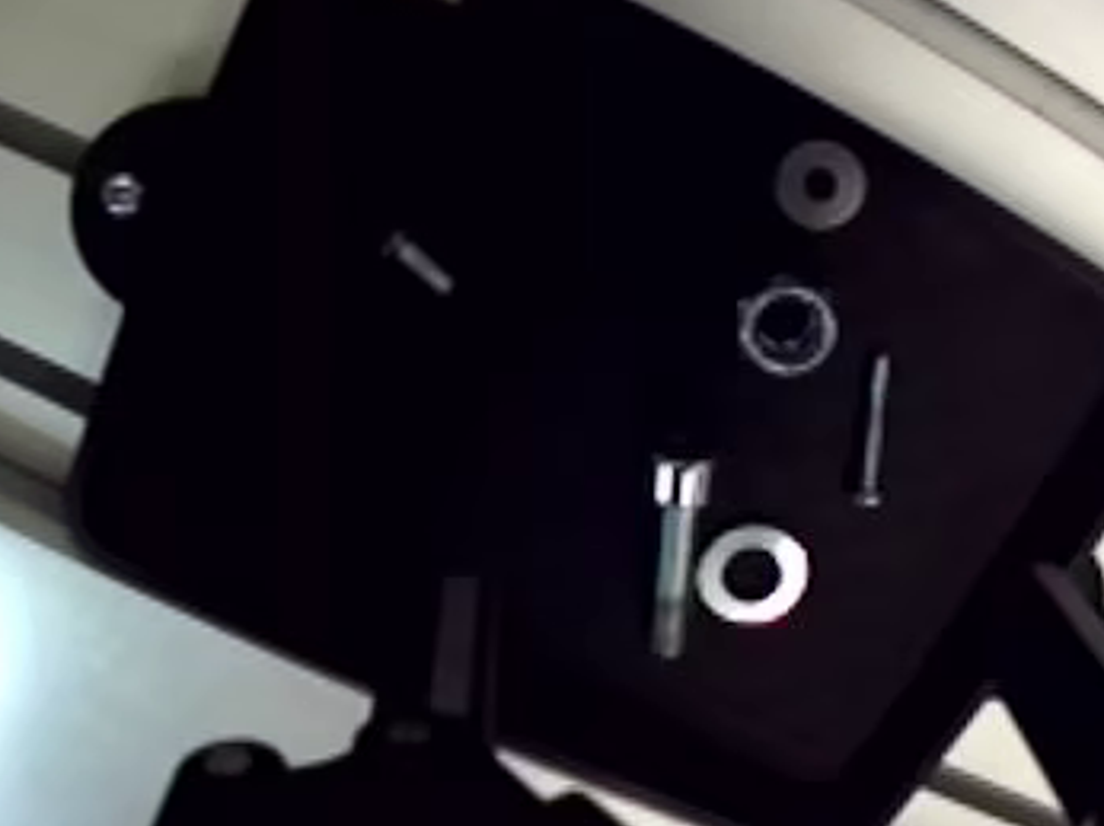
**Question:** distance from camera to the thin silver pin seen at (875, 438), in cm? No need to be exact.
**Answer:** 24

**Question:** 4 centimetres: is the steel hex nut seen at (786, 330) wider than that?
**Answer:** nope

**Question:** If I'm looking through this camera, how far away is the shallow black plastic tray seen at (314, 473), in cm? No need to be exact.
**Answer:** 25

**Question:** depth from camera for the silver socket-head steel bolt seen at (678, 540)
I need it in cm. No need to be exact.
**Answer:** 25

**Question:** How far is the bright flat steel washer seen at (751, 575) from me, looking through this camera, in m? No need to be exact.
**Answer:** 0.26

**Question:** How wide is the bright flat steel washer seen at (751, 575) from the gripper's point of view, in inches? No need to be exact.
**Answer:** 1

